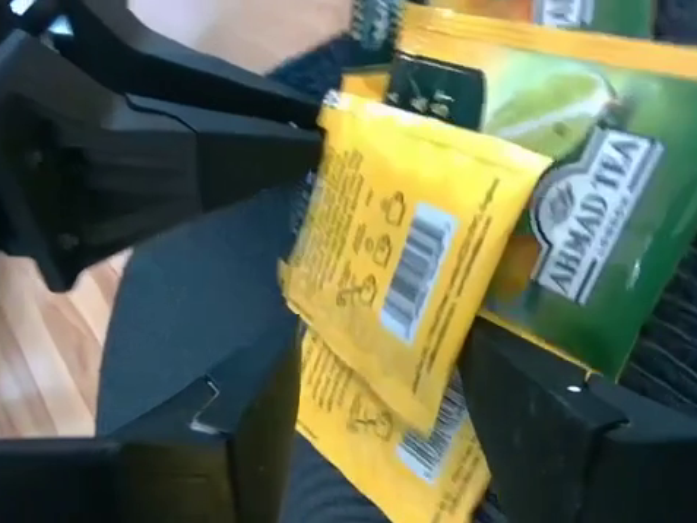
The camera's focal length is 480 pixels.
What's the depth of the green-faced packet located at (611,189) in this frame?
9 cm
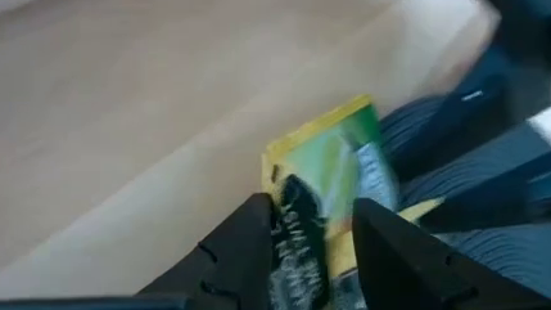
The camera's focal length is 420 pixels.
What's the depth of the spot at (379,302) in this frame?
9 cm
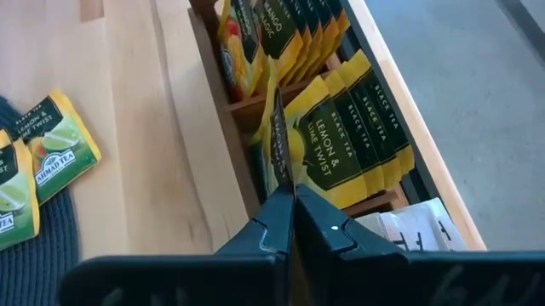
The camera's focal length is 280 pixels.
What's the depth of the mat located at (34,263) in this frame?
19 cm
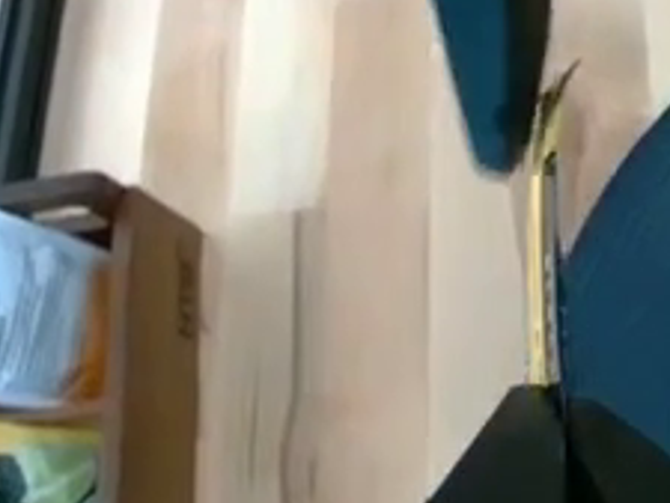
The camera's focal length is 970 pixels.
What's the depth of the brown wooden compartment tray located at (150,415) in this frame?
36 cm
